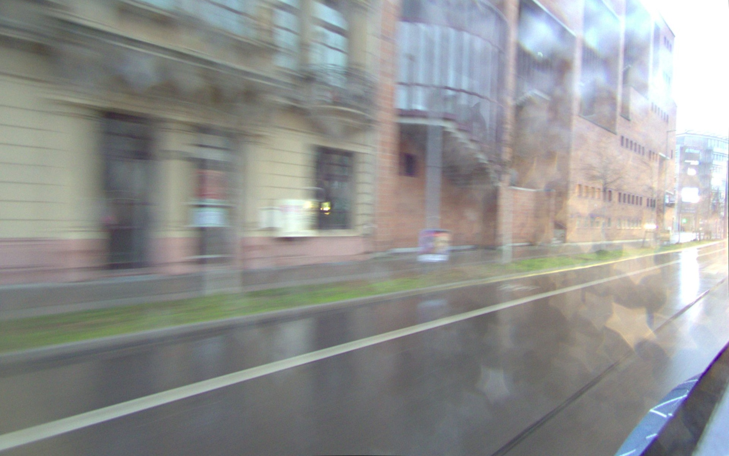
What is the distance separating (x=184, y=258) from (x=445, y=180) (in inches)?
473

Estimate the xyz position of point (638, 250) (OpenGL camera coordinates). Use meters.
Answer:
(15.76, -1.49, -21.34)

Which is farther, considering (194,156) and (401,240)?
(401,240)

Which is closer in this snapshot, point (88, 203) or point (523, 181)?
point (88, 203)

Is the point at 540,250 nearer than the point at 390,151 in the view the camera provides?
No

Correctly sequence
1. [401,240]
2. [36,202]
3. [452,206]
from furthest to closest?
[452,206] > [401,240] > [36,202]

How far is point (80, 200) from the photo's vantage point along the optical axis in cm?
752

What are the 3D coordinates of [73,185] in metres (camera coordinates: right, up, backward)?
(-5.66, 0.73, -7.44)

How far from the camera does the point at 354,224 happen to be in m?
12.6

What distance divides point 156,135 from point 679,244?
36.7m

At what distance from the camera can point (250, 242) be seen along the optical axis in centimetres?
975

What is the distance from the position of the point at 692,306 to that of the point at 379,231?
27.7 ft

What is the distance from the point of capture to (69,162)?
24.3 feet

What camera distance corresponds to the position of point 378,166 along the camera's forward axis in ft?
43.3

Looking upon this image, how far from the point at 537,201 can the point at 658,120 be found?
2364 cm

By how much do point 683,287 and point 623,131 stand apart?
2554 cm

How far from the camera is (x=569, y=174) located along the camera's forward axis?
78.5 ft

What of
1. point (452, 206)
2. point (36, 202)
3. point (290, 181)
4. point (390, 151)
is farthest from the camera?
point (452, 206)

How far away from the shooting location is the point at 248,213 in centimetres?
984

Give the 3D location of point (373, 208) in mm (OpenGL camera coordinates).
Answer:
(481, 502, -12960)

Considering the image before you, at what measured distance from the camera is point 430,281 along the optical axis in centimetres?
941

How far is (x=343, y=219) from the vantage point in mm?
12804

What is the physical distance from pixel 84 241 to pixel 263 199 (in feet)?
13.5
